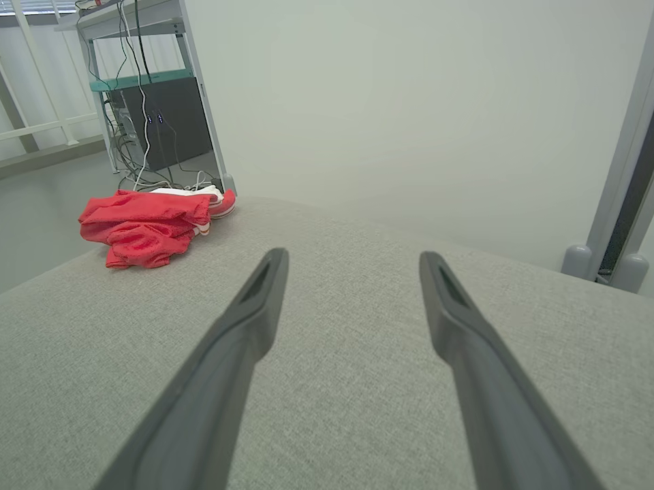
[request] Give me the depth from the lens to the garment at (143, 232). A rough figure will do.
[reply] It's 39 cm away.
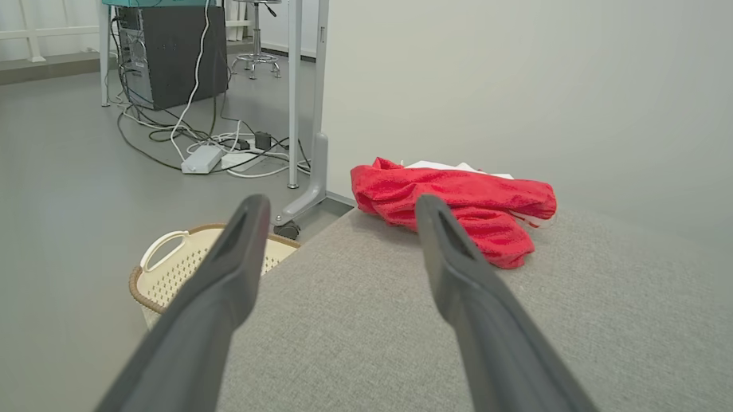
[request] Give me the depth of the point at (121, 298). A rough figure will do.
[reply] It's 77 cm away.
